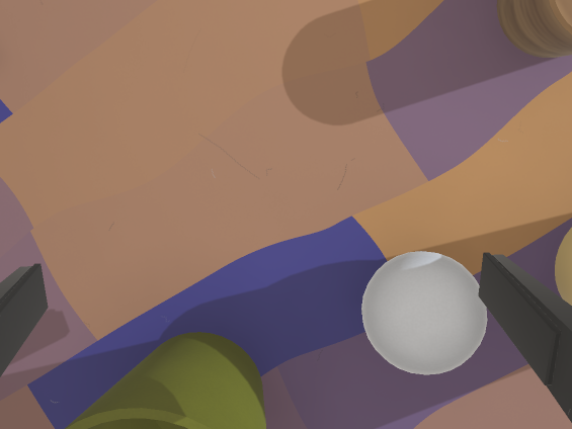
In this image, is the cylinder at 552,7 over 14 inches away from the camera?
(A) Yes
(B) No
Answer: (B) No
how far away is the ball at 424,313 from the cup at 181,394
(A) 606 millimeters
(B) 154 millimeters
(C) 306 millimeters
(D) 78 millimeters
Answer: (D) 78 millimeters
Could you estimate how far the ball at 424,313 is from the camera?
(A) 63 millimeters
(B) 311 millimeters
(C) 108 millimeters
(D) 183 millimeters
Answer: (D) 183 millimeters
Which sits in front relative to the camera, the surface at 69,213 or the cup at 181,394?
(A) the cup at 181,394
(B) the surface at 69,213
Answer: (A) the cup at 181,394
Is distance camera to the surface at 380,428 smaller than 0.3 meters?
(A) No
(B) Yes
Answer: (B) Yes
